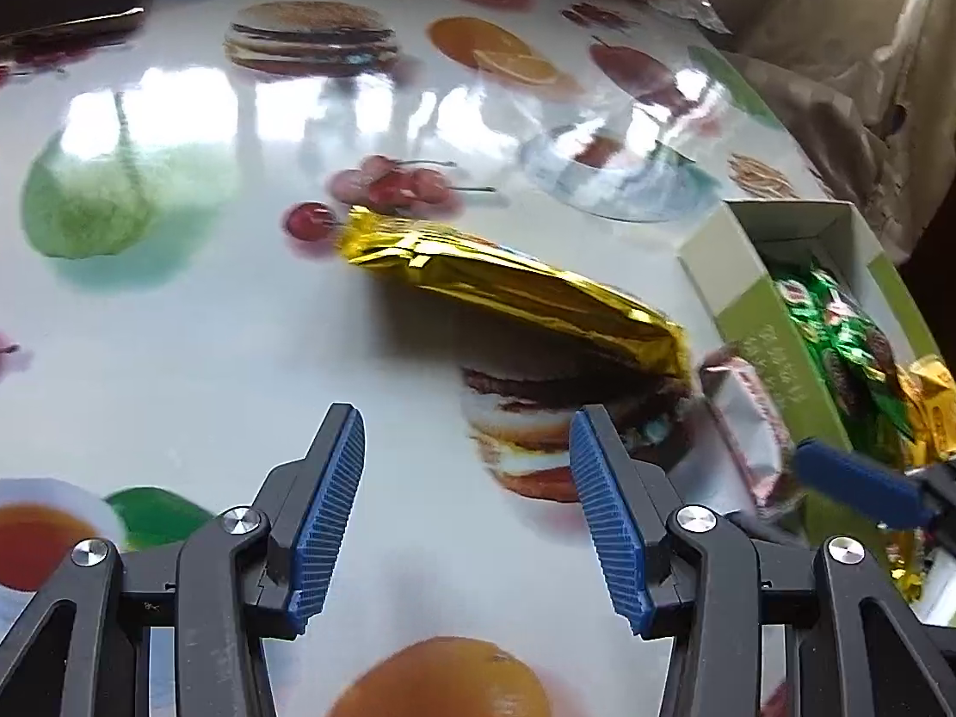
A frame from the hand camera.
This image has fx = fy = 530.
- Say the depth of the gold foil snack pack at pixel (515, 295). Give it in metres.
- 0.168 m
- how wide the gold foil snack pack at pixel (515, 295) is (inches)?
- 0.8 in
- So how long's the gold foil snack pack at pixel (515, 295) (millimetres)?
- 128 mm
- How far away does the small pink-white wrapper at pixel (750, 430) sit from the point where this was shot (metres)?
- 0.170 m
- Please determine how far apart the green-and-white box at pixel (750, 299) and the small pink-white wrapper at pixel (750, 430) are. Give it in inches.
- 2.2 in
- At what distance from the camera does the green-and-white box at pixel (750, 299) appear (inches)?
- 7.7 in
